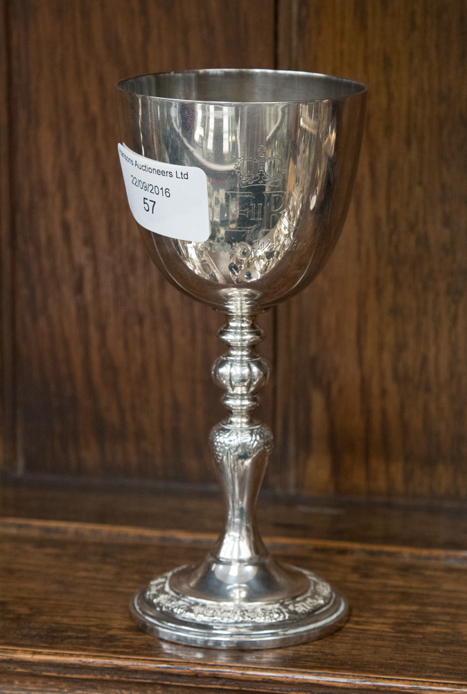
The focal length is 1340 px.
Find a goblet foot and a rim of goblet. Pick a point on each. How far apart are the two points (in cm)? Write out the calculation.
Goblet foot: at (238, 615), depth ≈ 39.3 cm
Rim of goblet: at (247, 72), depth ≈ 42.4 cm
Gap across the image ≈ 16.5 cm
Depth gap = 42.4 − 39.3 = 3.1 cm
Straight-line distance = √(gap across the image² + depth gap²) = √(16.5² + 3.1²) = 16.8 cm
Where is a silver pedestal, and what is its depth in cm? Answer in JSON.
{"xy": [238, 553], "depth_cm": 40.7}
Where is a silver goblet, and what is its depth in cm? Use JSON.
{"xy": [242, 278], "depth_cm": 38.1}
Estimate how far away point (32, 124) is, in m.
0.494
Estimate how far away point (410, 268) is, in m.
0.484
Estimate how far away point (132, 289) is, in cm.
50.1
